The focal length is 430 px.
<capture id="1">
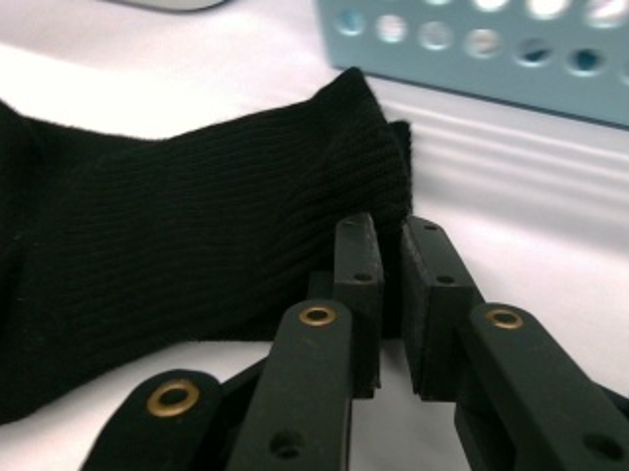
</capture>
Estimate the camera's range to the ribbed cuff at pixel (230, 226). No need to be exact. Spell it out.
Twelve centimetres.

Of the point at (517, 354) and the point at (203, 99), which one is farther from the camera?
The point at (203, 99).

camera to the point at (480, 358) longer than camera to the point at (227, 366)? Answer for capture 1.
No.

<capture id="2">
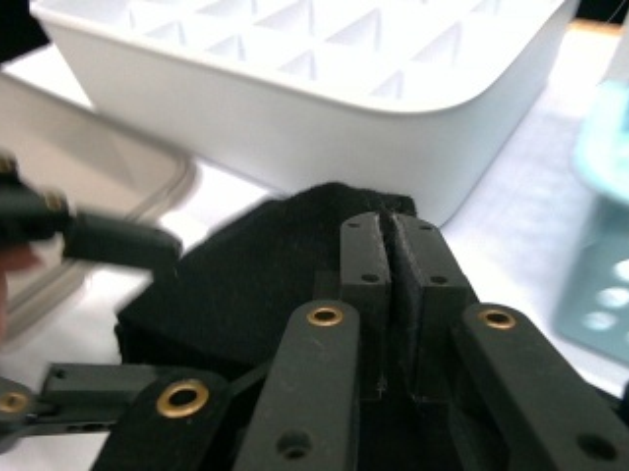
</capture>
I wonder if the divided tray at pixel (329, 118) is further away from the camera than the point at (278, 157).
No.

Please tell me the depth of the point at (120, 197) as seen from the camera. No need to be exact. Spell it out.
Twenty-six centimetres.

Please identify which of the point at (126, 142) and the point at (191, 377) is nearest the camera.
The point at (191, 377).

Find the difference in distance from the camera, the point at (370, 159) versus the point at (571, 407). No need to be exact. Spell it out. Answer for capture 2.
Thirteen centimetres.

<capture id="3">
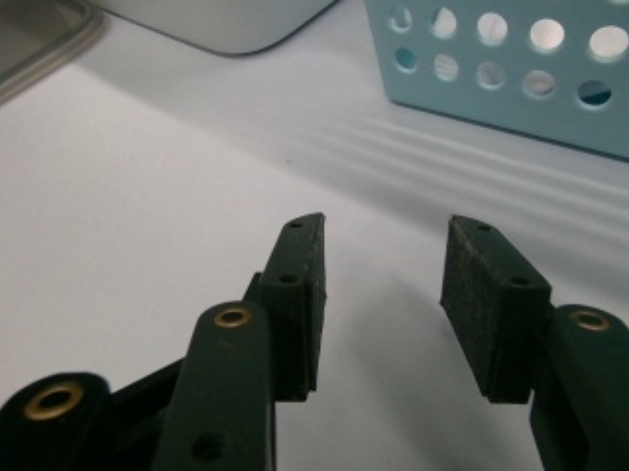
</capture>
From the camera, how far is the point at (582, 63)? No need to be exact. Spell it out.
Eleven centimetres.

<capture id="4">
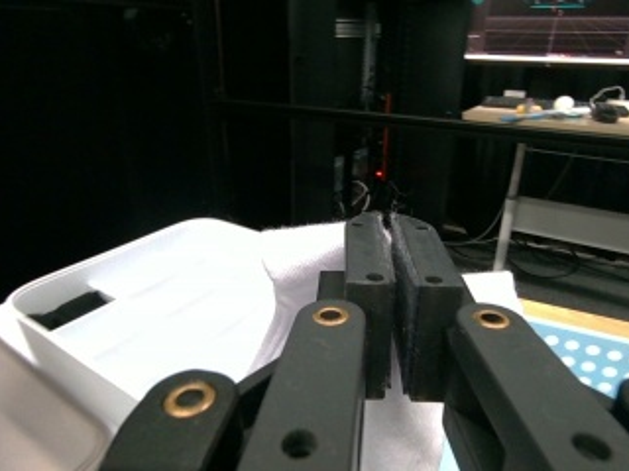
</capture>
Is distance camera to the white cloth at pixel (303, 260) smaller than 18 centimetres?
Yes.

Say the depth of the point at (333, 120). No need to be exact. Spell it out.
One hundred twenty-seven centimetres.

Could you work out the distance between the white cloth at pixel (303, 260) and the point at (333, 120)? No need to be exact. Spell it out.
One hundred twenty-one centimetres.

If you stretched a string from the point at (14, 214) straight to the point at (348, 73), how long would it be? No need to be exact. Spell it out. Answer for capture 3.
Fifteen centimetres.

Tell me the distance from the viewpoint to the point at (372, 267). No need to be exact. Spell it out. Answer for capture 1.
Eight centimetres.

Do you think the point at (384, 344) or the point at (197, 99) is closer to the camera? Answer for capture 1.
The point at (384, 344).

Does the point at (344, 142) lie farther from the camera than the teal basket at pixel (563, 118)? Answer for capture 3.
Yes.

